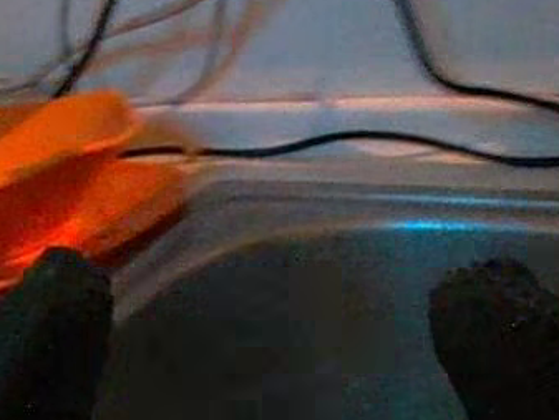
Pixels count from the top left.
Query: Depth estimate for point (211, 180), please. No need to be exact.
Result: Around 42 cm
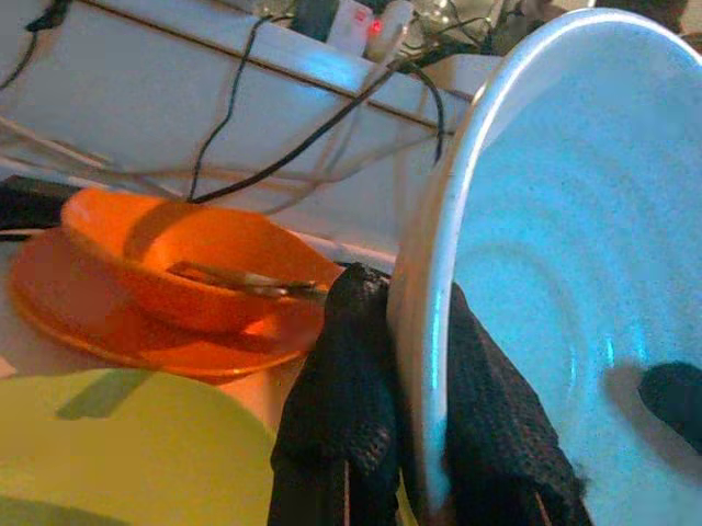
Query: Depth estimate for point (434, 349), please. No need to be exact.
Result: Around 6 cm
